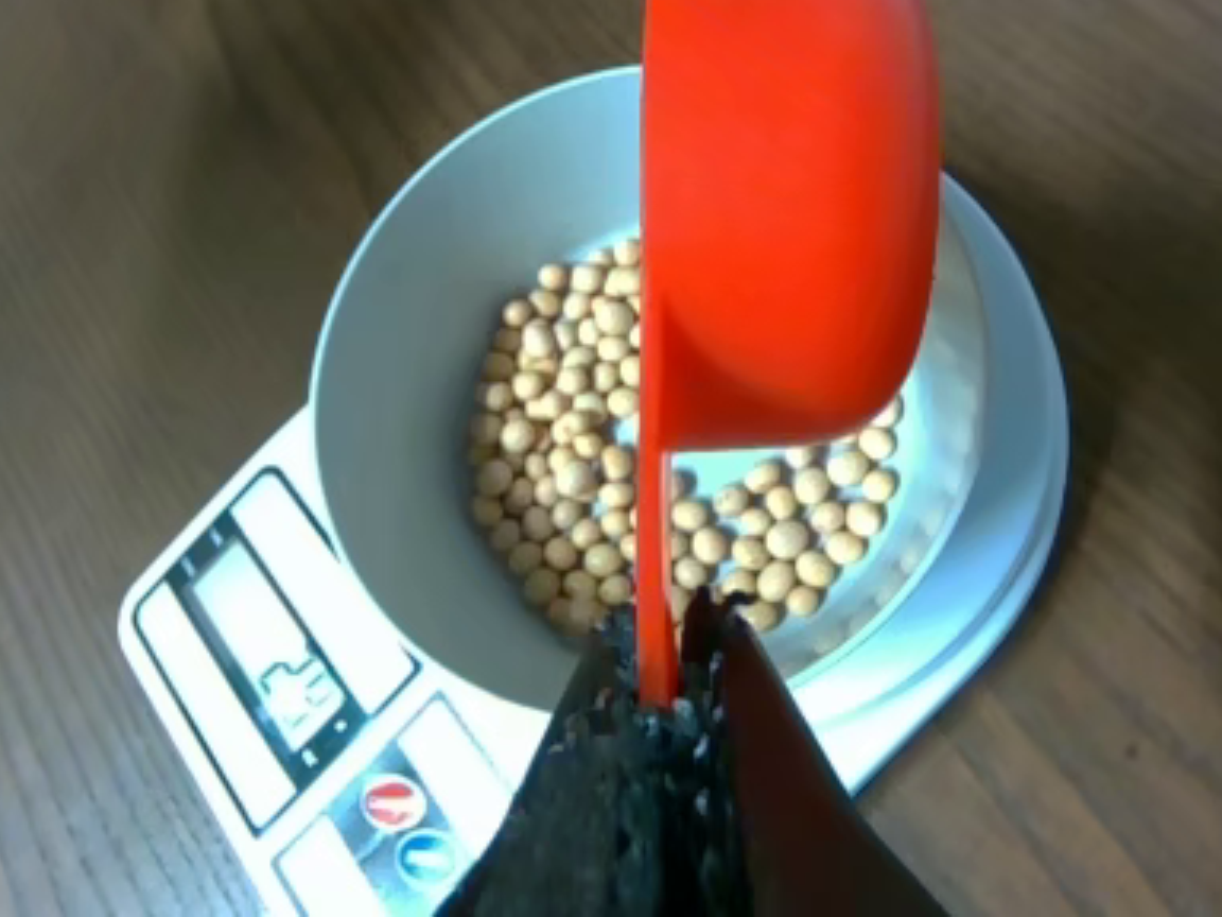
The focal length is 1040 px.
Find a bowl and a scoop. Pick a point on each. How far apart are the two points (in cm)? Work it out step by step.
Bowl: at (402, 313), depth ≈ 20.7 cm
Scoop: at (787, 154), depth ≈ 10.2 cm
Offset in the image plane ≈ 6.4 cm
Depth offset = 20.7 − 10.2 = 10.5 cm
Total distance = √(offset in the image plane² + depth offset²) = √(6.4² + 10.5²) = 12.3 cm
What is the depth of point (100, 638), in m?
0.278
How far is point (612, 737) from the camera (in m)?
0.075
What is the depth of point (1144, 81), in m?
0.266
